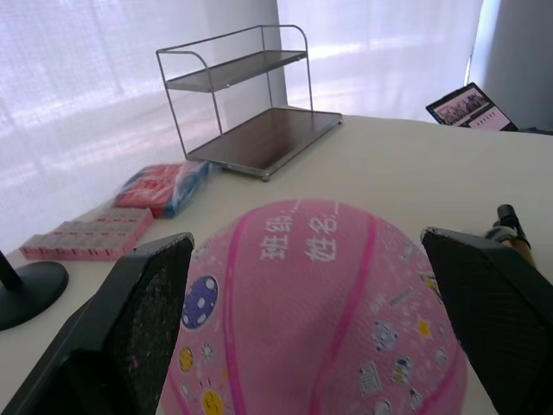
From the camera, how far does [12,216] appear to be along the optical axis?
0.583 metres

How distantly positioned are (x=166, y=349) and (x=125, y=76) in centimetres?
73.2

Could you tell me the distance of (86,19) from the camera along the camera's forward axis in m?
0.602

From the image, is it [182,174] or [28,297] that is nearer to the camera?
[28,297]

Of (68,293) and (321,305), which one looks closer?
(321,305)

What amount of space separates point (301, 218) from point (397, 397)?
0.084 meters

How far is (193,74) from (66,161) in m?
0.291

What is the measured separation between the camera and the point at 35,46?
0.556 meters

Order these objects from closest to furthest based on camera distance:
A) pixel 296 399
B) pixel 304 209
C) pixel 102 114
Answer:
pixel 296 399 < pixel 304 209 < pixel 102 114

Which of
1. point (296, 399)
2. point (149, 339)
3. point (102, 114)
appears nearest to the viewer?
point (149, 339)

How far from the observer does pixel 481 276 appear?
74 mm

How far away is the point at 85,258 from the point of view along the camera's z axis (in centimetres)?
44.0

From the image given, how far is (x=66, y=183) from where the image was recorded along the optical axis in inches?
25.19

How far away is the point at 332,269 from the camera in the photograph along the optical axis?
0.143m

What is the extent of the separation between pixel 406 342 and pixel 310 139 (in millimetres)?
556

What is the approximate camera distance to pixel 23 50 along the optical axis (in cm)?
54.4

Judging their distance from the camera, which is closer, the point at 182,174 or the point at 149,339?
the point at 149,339

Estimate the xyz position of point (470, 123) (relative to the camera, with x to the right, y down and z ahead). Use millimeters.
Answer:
(559, -243, 965)

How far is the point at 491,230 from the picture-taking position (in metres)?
0.374

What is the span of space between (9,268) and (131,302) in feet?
1.448

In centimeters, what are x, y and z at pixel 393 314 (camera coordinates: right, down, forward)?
(4.8, 4.4, 13.8)

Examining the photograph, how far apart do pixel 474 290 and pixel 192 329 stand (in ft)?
0.366

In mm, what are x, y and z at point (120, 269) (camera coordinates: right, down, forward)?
(-33, 13, 71)
